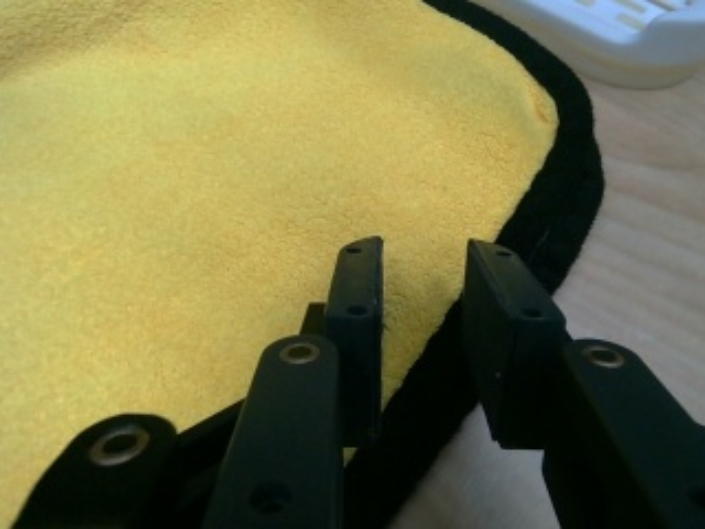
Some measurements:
Input: camera to pixel (604, 358) distance pls
(Unit: centimeters) Format: JSON
Output: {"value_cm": 7}
Input: how far away is pixel (87, 474) from the camera in this shot
(Unit: centimeters) Format: JSON
Output: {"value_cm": 5}
Input: how far away is pixel (651, 25) from the camera in this shot
(Unit: centimeters) Format: JSON
Output: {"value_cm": 14}
